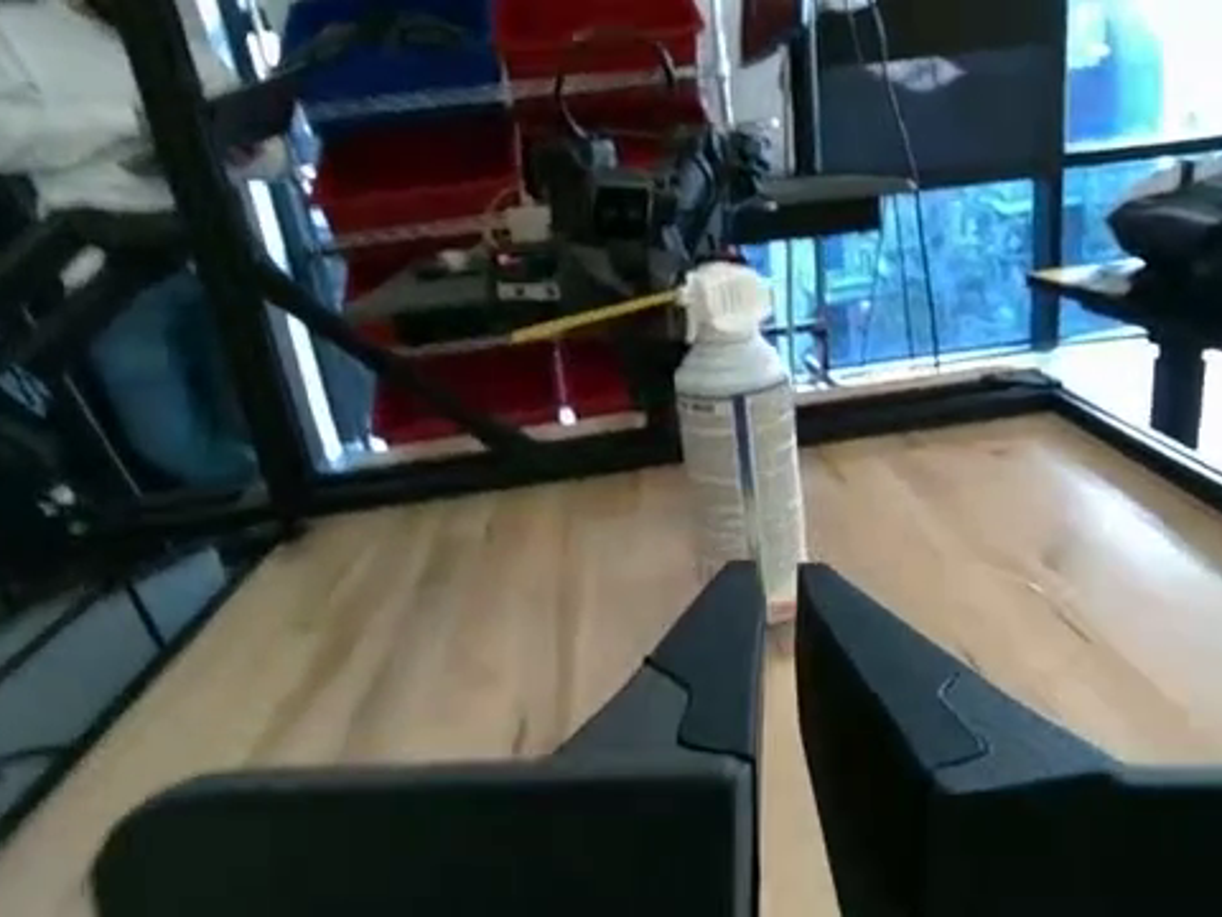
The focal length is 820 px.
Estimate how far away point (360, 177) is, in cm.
216.0
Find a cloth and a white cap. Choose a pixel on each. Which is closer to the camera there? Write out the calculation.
Cloth: pixel (49, 100), depth ≈ 160.7 cm
White cap: pixel (724, 291), depth ≈ 44.5 cm
Compare the depths: 44.5 < 160.7
Closer: white cap
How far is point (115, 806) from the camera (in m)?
0.410
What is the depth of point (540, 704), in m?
0.452
